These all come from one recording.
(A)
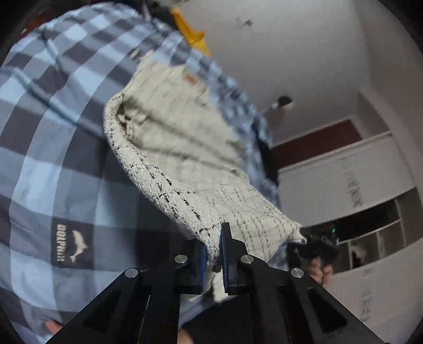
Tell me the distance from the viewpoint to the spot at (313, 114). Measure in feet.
7.7 ft.
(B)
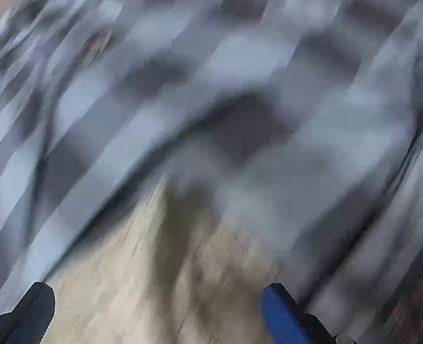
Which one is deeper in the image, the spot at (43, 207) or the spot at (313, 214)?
The spot at (43, 207).
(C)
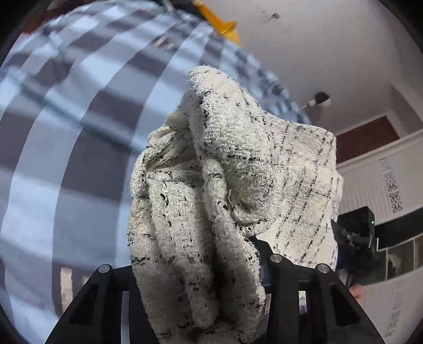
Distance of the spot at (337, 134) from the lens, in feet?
7.5 ft.
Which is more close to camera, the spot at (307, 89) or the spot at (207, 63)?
The spot at (207, 63).
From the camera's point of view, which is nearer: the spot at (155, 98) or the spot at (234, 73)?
The spot at (155, 98).
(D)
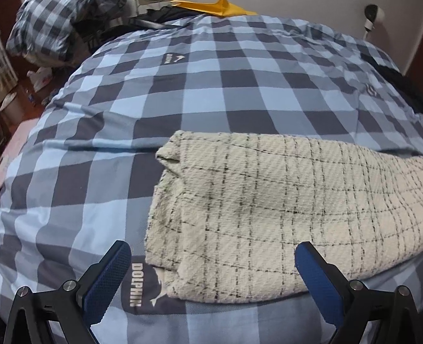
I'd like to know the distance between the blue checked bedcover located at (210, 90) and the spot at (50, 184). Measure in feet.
1.2 ft.
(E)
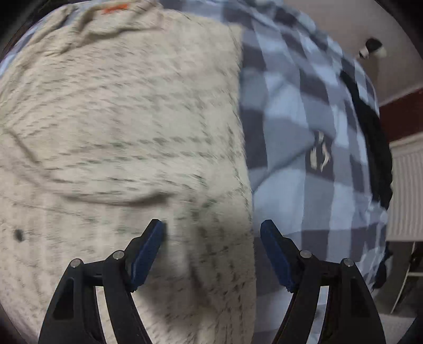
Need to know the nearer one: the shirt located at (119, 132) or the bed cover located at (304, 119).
The shirt.
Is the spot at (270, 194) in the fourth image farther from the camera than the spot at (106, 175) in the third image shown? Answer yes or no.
Yes.
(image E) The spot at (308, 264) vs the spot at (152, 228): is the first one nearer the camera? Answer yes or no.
Yes.
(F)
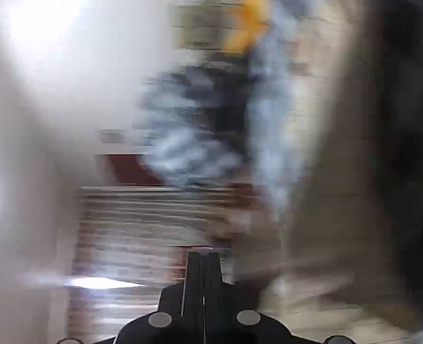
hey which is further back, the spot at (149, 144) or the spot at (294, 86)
The spot at (149, 144).
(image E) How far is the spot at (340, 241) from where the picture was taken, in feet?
0.8 ft.
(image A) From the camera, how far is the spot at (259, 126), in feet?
3.8 ft.
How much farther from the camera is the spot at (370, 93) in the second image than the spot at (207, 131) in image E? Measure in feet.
0.3 ft.
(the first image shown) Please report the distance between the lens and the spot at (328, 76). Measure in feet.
5.4 ft.
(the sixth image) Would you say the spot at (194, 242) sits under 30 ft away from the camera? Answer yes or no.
Yes.
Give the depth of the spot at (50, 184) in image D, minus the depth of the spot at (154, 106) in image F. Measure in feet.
-5.1 ft.
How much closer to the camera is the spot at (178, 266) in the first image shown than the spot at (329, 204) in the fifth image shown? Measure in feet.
0.5 ft.
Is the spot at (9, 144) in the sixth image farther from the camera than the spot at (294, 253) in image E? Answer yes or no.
Yes.
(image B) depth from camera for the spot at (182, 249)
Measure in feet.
0.7 ft.
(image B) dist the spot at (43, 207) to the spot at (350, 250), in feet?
1.1 ft.
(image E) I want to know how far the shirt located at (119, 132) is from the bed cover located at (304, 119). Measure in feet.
0.8 ft.
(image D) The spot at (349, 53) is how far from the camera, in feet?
1.9 ft.
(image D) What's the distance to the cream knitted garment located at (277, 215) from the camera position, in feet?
0.7 ft.
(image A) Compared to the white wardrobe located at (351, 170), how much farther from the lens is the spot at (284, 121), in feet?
3.3 ft.
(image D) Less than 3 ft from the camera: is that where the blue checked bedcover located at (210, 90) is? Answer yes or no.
Yes.
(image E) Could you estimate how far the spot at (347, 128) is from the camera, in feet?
0.8 ft.
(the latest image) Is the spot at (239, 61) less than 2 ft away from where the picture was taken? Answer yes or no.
No.
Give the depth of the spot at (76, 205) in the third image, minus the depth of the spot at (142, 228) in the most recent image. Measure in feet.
-12.1 ft.
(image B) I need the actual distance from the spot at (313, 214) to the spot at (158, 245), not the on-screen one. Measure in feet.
0.4 ft.
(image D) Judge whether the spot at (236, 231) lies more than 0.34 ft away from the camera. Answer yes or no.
Yes.
